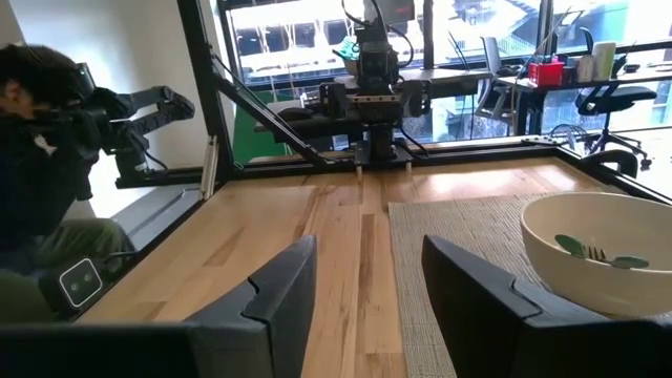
Q1. For my depth test, please say which of pixel (293, 337) and pixel (599, 80) is the farther object. Use a full sentence.
A1. Comparing how far pixel (293, 337) and pixel (599, 80) are from the camera, the farther is pixel (599, 80).

Q2. Any idea how far pixel (293, 337) is from pixel (429, 173) (m)? Round it. Use a full sentence.
A2. From pixel (293, 337) to pixel (429, 173) it is 0.6 metres.

Q3. Pixel (499, 20) or pixel (429, 173), farther from camera? Use a full sentence.
A3. Of pixel (499, 20) and pixel (429, 173), the one sitting further away is pixel (499, 20).

Q4. Is pixel (249, 233) farther from the camera than pixel (573, 71), or is it the other way around? Use a full sentence.
A4. Of pixel (249, 233) and pixel (573, 71), the camera is farther from pixel (573, 71).

Q5. please estimate depth for pixel (165, 54)
Report lengths in m. Round it. Use a full sentence.
A5. The camera is separated from pixel (165, 54) by 2.9 metres.

Q6. Let me check the distance from pixel (573, 71) to pixel (499, 20). Report lengths in m. Round it. Use a full sentence.
A6. Between pixel (573, 71) and pixel (499, 20), the distance is 1.3 metres.

Q7. In three-dimensional space, how far apart are pixel (165, 54) and pixel (599, 80) (m)? Round it. Use a full sentence.
A7. In the real scene, pixel (165, 54) and pixel (599, 80) are separated by 3.2 metres, point to point.

